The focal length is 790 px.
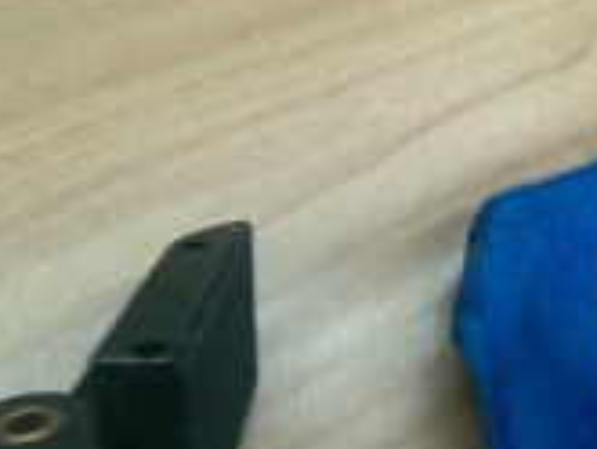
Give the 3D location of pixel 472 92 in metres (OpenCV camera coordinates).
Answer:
(0.031, -0.024, 0.140)

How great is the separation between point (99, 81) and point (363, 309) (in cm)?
5.9

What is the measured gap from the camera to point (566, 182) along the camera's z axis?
0.425 feet

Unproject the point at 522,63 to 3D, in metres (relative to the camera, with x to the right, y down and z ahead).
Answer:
(0.042, -0.030, 0.144)

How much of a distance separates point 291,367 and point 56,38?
72mm

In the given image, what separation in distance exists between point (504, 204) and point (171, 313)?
0.222ft

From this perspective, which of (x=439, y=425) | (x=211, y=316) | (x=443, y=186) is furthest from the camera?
(x=443, y=186)

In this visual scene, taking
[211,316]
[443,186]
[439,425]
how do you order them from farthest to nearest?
[443,186]
[439,425]
[211,316]

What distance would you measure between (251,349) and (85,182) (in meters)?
0.039

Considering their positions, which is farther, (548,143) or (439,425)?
(548,143)

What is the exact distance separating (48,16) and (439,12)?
71mm

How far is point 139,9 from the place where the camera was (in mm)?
144

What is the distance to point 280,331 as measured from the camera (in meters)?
0.113

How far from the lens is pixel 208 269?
0.280ft

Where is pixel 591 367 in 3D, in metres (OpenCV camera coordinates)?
(0.042, 0.021, 0.110)

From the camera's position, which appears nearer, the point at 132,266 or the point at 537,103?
the point at 132,266

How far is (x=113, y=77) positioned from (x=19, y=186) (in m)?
0.025

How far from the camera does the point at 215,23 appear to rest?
144 millimetres

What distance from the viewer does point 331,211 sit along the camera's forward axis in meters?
0.124

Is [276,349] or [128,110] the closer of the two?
[276,349]

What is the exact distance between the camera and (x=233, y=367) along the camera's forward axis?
0.083 metres

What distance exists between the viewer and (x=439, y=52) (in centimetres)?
14.4

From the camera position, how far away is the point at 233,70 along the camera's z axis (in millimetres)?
138
